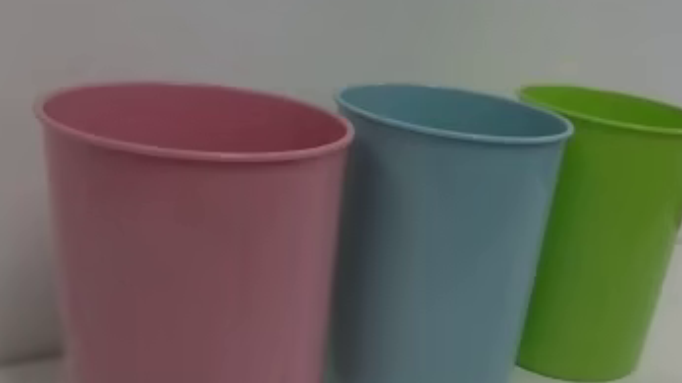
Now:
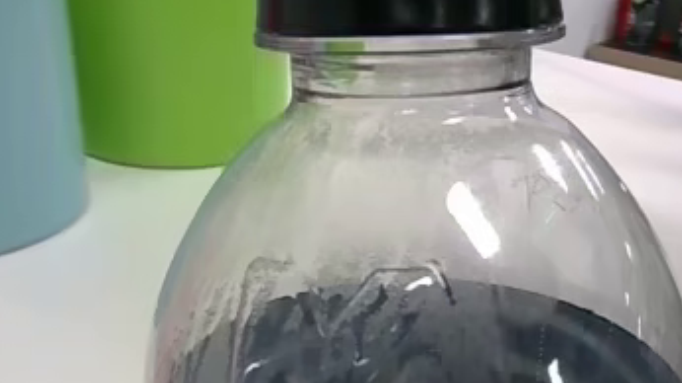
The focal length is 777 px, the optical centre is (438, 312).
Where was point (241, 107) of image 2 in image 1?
[619, 345]
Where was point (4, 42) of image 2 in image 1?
[504, 311]
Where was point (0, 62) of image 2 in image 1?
[498, 322]
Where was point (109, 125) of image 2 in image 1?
[524, 341]
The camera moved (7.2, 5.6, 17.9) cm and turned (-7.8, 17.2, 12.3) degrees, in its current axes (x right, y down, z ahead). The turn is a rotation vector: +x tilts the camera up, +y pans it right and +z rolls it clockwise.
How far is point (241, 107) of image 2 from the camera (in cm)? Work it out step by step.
Match in image 1: (619, 345)
Lens distortion: small
Corrected for the turn = (619, 345) rotated by (7.8, -17.2, -12.3) degrees = (376, 226)
Disparity in x = 376 - 241 = 135 px
Pixels from centre = 376 - 438 = -62 px
Depth = (focal length · move right - pixels from centre · move ahead) / disparity = (777 · 7.2 - (-62) · 17.9) / 135 = (5594.4 - (-1109.8)) / 135 = 6704.2 / 135 = 49.7 cm
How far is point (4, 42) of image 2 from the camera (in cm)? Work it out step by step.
Match in image 1: (504, 311)
Lens distortion: small
Corrected for the turn = (504, 311) rotated by (7.8, -17.2, -12.3) degrees = (255, 215)
Disparity in x = 255 - 4 = 251 px
Pixels from centre = 255 - 438 = -183 px
Depth = (focal length · move right - pixels from centre · move ahead) / disparity = (777 · 7.2 - (-183) · 17.9) / 251 = (5594.4 - (-3275.7)) / 251 = 8870.1 / 251 = 35.3 cm
